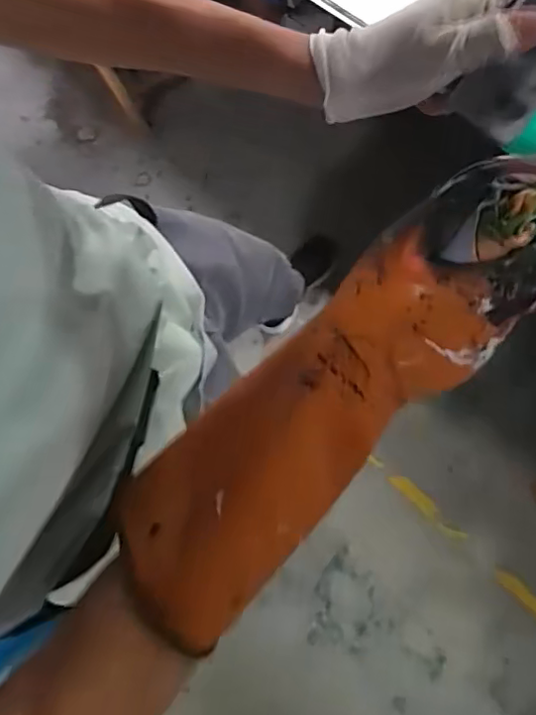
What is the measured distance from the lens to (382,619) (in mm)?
1500

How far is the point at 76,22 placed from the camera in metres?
0.338

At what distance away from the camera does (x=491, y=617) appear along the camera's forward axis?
1441 mm

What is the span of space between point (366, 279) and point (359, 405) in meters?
0.075

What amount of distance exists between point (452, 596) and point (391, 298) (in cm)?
130.2

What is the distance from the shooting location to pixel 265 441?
0.364 meters

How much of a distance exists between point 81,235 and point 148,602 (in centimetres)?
26.2

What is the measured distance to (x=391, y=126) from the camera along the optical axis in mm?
1572

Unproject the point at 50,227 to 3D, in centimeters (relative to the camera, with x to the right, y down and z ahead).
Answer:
(-14.2, -9.5, 41.1)

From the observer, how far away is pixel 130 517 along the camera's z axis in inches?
16.22

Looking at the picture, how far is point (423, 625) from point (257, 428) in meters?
1.273

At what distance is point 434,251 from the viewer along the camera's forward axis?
0.330 meters

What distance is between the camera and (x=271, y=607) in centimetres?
145.6

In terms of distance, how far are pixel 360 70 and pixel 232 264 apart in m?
0.562

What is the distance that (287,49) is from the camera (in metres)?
0.300

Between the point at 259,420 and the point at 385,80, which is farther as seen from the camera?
the point at 259,420

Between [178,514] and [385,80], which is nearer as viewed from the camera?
[385,80]

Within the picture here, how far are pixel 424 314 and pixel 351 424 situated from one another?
0.082 m

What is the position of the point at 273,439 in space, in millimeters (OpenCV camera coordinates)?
(9, 37, 362)

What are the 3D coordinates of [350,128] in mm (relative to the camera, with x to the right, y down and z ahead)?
(248, -698, 1626)
